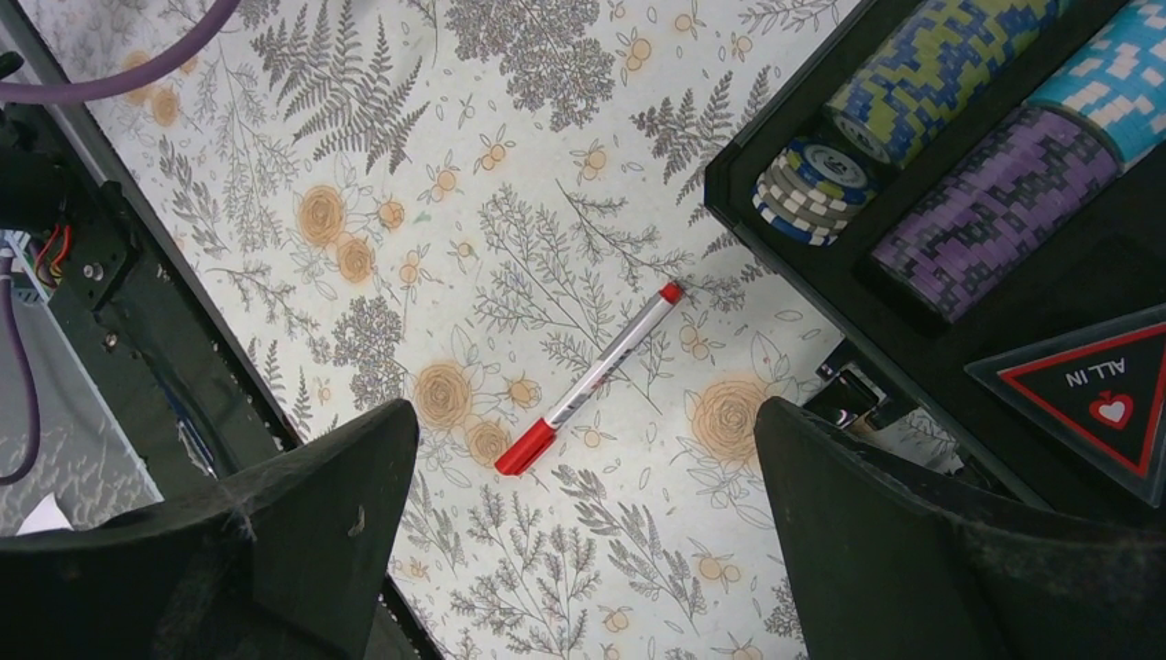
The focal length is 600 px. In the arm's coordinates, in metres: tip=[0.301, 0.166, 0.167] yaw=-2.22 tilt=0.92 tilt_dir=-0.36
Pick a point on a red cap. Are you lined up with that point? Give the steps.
Red cap: at (536, 440)
Spot straight below the gripper: (703, 370)
Offset right in the image ≈ -0.090 m
Offset up in the image ≈ -0.038 m
Image right, in the arm's axes = (cos(yaw), sin(yaw)) = (cos(-2.22), sin(-2.22)) = (-0.605, -0.797)
Image up, in the arm's axes = (-sin(yaw), cos(yaw)) = (0.797, -0.605)
Move = offset right * image right + offset up * image up = -0.090 * (-0.605, -0.797) + (-0.038) * (0.797, -0.605) = (0.024, 0.095) m
New position = tip + move = (0.301, 0.166) + (0.024, 0.095) = (0.325, 0.261) m
Length of the move = sqrt(0.024^2 + 0.095^2) = 0.098 m
Lined up (within 0.02 m)? 0.098 >= 0.02, so no
